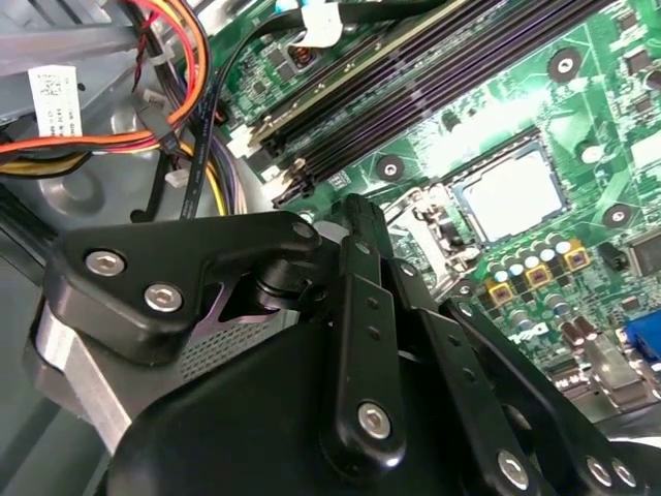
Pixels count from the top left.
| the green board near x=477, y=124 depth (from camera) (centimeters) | 16.5 |
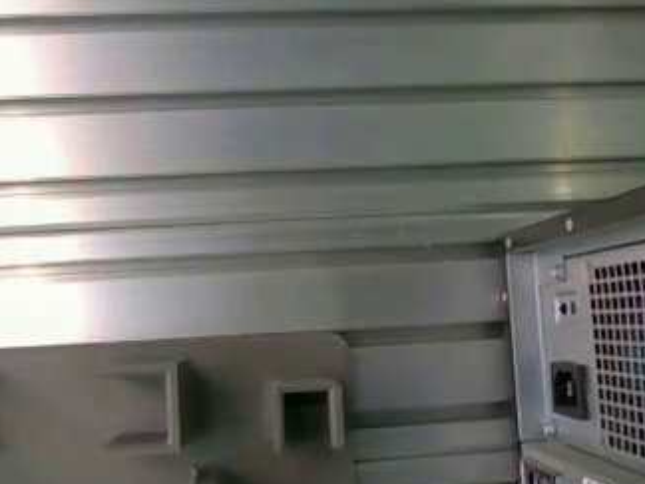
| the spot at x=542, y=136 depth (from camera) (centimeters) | 40.4 |
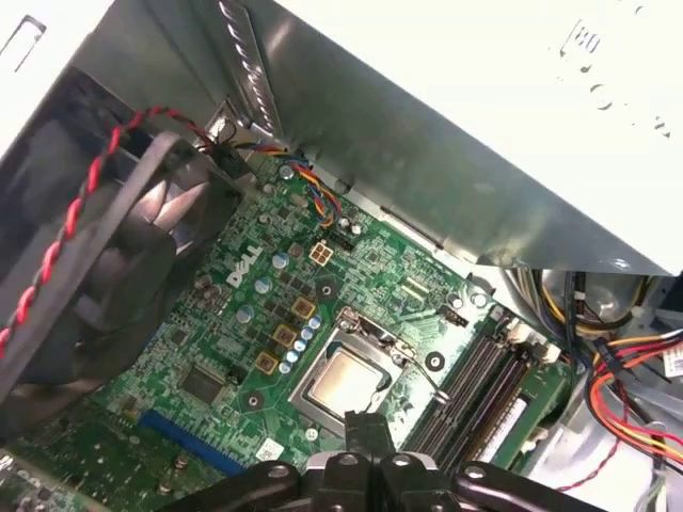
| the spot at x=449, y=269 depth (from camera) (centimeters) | 24.6 |
